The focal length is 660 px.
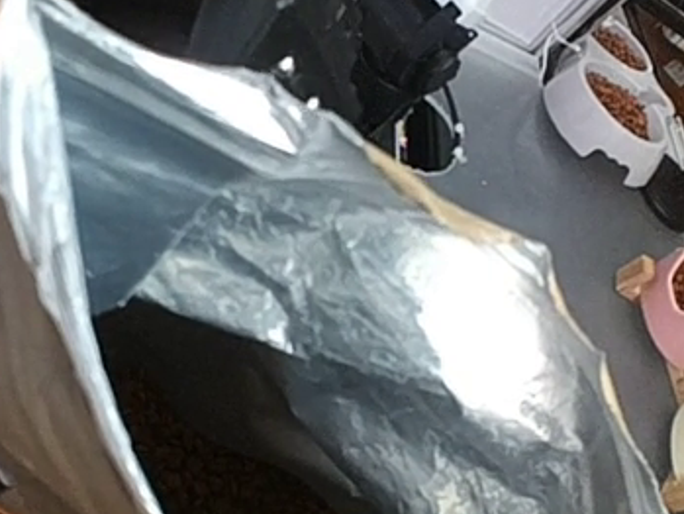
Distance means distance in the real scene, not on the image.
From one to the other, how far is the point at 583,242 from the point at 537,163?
93 millimetres

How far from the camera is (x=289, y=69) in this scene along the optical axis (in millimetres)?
149

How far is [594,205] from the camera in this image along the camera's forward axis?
67.6 cm

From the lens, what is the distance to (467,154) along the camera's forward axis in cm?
61.3

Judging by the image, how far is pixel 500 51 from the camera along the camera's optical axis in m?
0.722

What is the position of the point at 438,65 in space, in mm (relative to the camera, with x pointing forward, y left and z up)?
(463, -71, 138)

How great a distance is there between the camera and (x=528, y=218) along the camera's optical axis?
2.011ft

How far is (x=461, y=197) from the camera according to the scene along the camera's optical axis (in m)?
0.582

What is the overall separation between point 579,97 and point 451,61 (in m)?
0.267

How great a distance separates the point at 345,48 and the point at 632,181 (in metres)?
0.612

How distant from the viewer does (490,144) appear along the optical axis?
0.636 metres

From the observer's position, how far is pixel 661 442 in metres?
0.572

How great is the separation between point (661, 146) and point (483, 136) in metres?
0.222

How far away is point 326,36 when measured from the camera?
155 mm

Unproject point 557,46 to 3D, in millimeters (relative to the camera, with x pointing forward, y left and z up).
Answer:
(727, -256, 248)

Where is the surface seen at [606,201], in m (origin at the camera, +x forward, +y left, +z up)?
(0.689, -0.292, 0.062)
